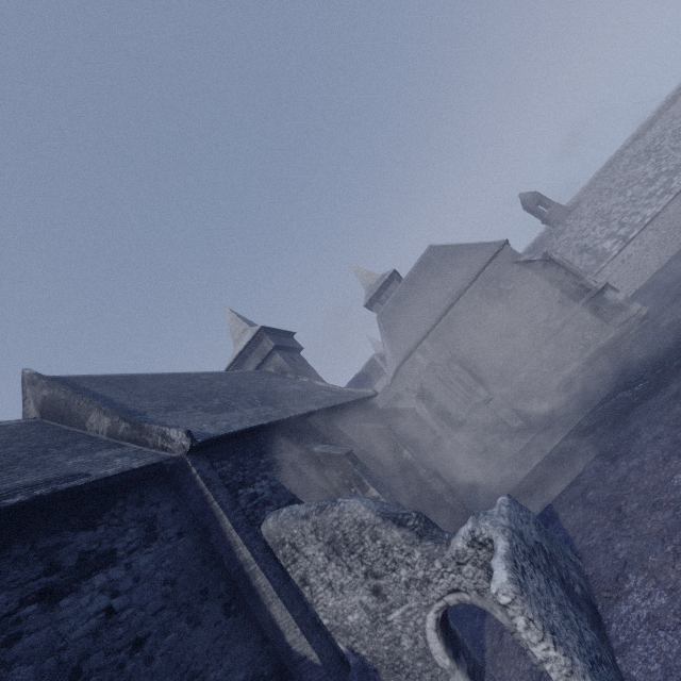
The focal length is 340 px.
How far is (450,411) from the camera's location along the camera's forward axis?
70.7 feet

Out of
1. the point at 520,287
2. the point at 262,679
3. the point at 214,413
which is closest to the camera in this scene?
the point at 262,679

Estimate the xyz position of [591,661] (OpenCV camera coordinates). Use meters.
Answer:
(2.87, 3.68, 3.90)

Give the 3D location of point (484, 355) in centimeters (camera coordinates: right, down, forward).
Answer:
(863, 92, 2039)

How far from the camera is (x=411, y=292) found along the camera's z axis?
2472 cm

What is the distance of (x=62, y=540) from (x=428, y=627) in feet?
21.0

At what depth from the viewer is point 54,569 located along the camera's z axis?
210 inches

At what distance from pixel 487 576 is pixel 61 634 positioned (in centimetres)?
638

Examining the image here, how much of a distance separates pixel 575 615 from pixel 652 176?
3597cm

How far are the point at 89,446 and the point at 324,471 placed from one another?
20.9 feet

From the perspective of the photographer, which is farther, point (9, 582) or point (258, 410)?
point (258, 410)

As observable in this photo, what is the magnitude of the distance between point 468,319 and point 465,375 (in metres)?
3.42

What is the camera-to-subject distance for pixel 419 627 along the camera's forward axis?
5984 millimetres

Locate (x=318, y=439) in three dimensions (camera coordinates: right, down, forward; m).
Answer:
(-0.80, 3.63, 12.42)

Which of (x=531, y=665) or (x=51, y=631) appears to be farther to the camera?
(x=531, y=665)

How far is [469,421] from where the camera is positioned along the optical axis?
824 inches

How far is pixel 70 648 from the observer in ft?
15.7

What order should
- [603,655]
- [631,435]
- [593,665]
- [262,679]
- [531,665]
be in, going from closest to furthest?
[593,665] → [603,655] → [531,665] → [262,679] → [631,435]

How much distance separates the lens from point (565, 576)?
5.37 m

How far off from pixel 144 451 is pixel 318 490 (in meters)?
4.86

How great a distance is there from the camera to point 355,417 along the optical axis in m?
16.3

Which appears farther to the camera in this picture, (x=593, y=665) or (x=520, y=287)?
(x=520, y=287)

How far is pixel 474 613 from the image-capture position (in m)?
7.91
